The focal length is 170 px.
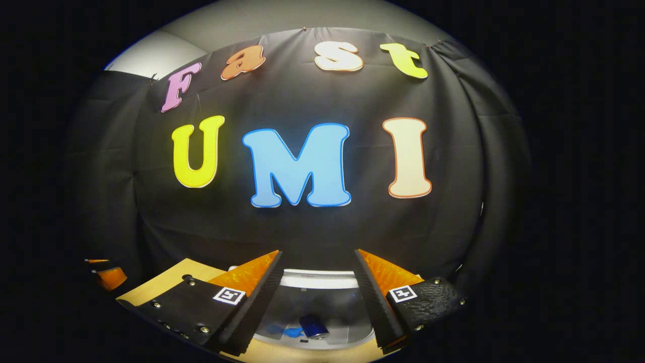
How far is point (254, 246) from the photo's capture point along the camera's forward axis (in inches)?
20.66

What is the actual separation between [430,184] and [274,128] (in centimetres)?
56.2

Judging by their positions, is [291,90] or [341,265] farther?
[341,265]

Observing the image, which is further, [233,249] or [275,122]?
[233,249]

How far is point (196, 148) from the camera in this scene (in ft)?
1.544

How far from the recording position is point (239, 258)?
532 mm

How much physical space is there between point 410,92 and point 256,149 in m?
0.601

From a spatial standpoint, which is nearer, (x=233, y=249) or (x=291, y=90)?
(x=291, y=90)

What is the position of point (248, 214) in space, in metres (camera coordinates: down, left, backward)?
(0.114, 0.245, -0.511)

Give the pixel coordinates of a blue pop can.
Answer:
(313, 326)

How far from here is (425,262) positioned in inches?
19.31

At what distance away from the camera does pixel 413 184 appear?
18.34 inches

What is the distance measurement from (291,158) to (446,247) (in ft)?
2.387

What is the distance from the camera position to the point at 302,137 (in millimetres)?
471

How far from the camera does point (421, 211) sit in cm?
47.6

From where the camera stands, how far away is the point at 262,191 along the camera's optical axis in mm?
499

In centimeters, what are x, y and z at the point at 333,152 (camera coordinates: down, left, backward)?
(-11.3, -4.4, -47.0)

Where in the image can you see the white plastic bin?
(315,280)

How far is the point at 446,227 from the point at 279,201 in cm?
63.7
